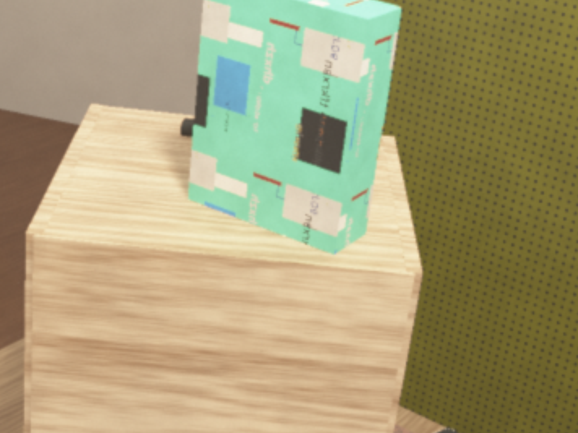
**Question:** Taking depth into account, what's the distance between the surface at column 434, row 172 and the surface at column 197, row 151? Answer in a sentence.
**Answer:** A string stretched from the surface at column 434, row 172 to the surface at column 197, row 151 would measure 72.8 centimetres.

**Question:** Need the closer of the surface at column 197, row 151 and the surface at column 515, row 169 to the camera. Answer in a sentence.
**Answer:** Out of the surface at column 197, row 151 and the surface at column 515, row 169, closest to the camera is the surface at column 197, row 151.

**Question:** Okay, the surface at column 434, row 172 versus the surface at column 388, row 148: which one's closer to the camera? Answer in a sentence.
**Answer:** The surface at column 434, row 172 and the surface at column 388, row 148 differ in depth, and the closer of them is the surface at column 388, row 148.

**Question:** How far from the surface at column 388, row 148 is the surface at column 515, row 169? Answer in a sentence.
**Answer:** A straight line from the surface at column 515, row 169 to the surface at column 388, row 148 would be 44.6 centimetres long.

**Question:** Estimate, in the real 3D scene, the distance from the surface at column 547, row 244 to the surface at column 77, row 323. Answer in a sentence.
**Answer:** The distance separating the surface at column 547, row 244 and the surface at column 77, row 323 is roughly 83.6 centimetres.

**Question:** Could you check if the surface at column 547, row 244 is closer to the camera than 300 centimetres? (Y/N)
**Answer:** Y

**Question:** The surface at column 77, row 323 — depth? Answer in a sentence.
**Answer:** Seen from the camera, the surface at column 77, row 323 lies at a depth of 95.9 centimetres.

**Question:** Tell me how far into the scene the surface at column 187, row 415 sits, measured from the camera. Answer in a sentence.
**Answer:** The surface at column 187, row 415 appears at a camera distance of 99.8 centimetres.

